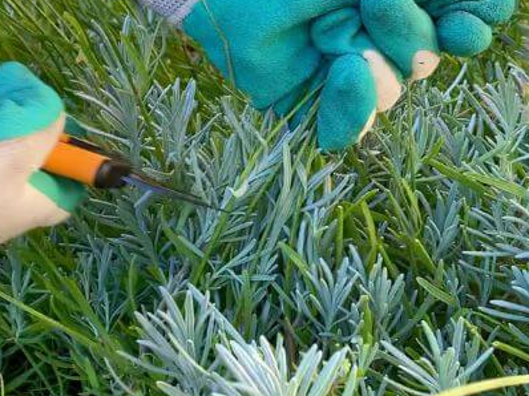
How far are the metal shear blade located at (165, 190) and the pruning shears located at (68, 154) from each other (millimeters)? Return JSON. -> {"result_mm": 48}
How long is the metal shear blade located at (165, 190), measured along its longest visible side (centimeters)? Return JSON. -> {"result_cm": 4.8}
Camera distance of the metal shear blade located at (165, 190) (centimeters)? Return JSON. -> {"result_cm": 66.4}
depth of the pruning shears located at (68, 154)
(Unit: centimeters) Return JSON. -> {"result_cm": 65.1}
